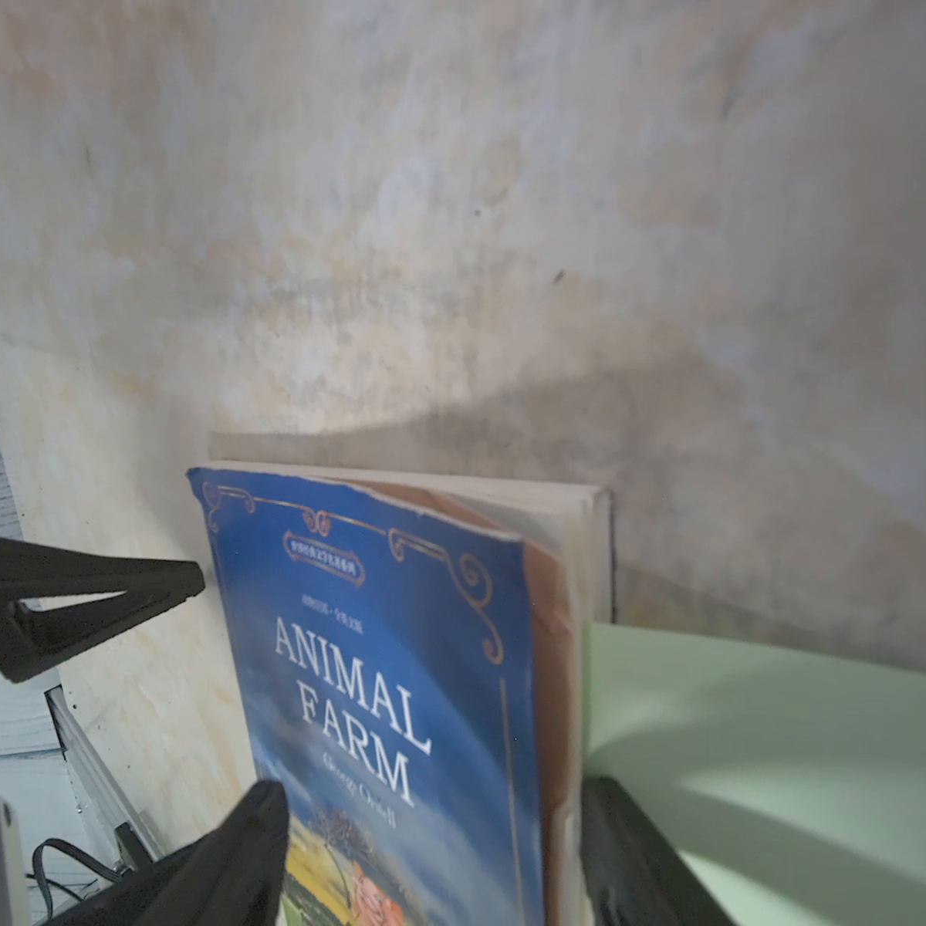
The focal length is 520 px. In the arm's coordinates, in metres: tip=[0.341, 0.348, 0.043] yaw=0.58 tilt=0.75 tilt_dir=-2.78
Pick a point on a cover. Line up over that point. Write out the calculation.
Cover: at (374, 599)
Going straight down, the gripper lands at: (495, 725)
Error right in the image ~ -0.036 m
Error up in the image ~ 0.013 m
Image right, in the arm's axes = (cos(yaw), sin(yaw)) = (cos(0.58), sin(0.58)) = (0.836, 0.548)
Image up, in the arm's axes = (-sin(yaw), cos(yaw)) = (-0.548, 0.836)
Move = error right * image right + error up * image up = -0.036 * (0.836, 0.548) + 0.013 * (-0.548, 0.836) = (-0.037, -0.009) m
Goal = tip + move = (0.341, 0.348) + (-0.037, -0.009) = (0.304, 0.339) m
Distance to move = sqrt((-0.037)**2 + (-0.009)**2) = 0.038 m
Already lined up (within 0.02 m)? 0.038 >= 0.02, so no
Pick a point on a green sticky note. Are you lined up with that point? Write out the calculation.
Green sticky note: at (806, 769)
Going straight down, the gripper lands at: (495, 725)
Error right in the image ~ 0.050 m
Error up in the image ~ 0.016 m (measured in the arm's xy plane; from this camera angle, the point appears below the landing spot)
Image right, in the arm's axes = (cos(yaw), sin(yaw)) = (cos(0.58), sin(0.58)) = (0.836, 0.548)
Image up, in the arm's axes = (-sin(yaw), cos(yaw)) = (-0.548, 0.836)
Move = error right * image right + error up * image up = 0.050 * (0.836, 0.548) + 0.016 * (-0.548, 0.836) = (0.033, 0.041) m
Goal = tip + move = (0.341, 0.348) + (0.033, 0.041) = (0.374, 0.389) m
Distance to move = sqrt(0.033**2 + 0.041**2) = 0.053 m
Lined up (within 0.02 m)? 0.053 >= 0.02, so no
